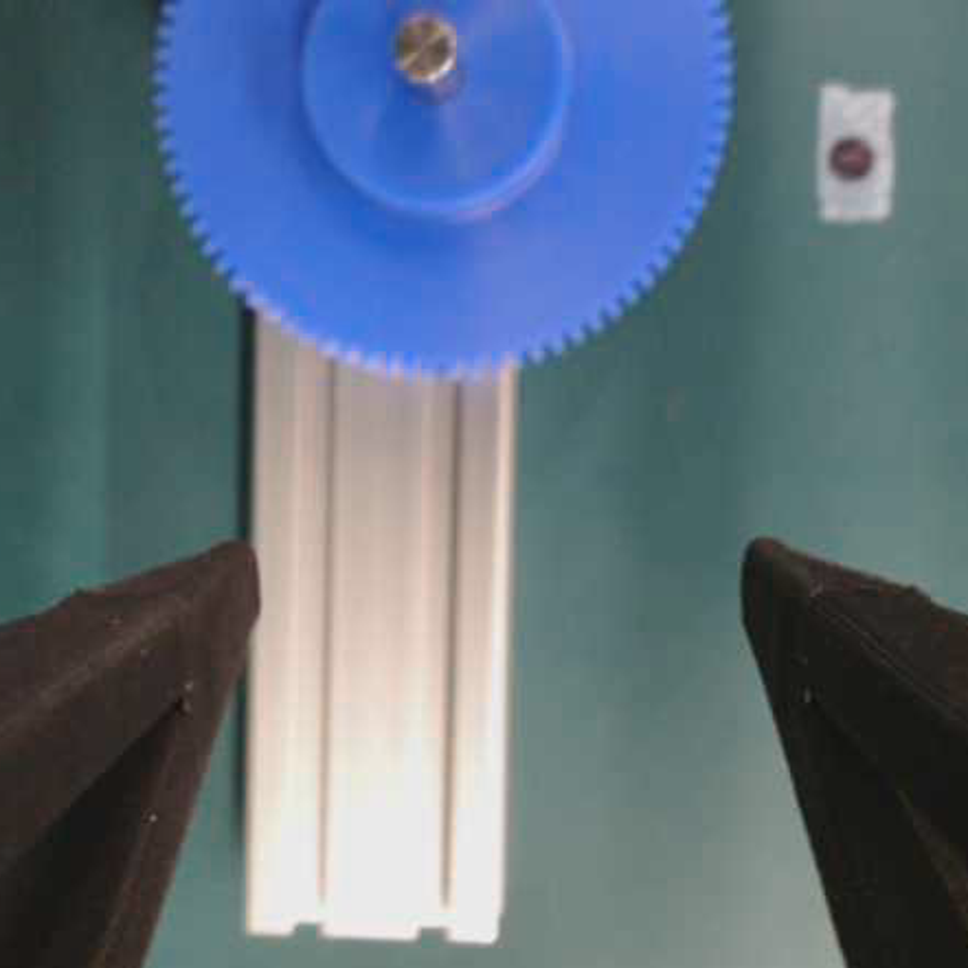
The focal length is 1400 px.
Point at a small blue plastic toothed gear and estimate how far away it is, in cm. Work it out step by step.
Location: (437, 185)
Endpoints: (176, 187), (710, 187)
Apparent span = 710 − 176 = 534 px
Physical span ≈ 11.2 cm
Distance from the camera = focal length × physical span / apparent span = 1400 × 11.2 / 534 = 29.4 cm
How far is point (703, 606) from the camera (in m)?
0.34
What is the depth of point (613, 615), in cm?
34.3
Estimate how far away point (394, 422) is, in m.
0.34
